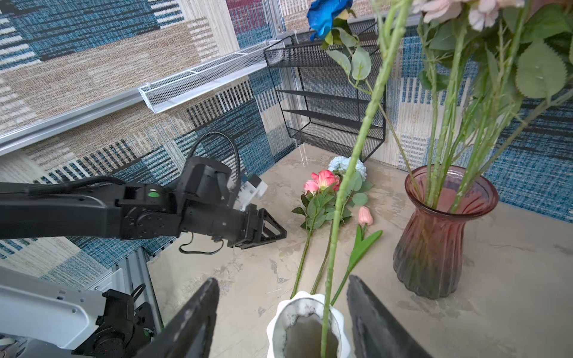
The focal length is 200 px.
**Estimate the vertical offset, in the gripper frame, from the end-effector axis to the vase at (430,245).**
Down 14.2 cm.

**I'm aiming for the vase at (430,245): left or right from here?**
Right.

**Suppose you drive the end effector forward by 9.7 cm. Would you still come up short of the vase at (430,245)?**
Yep.

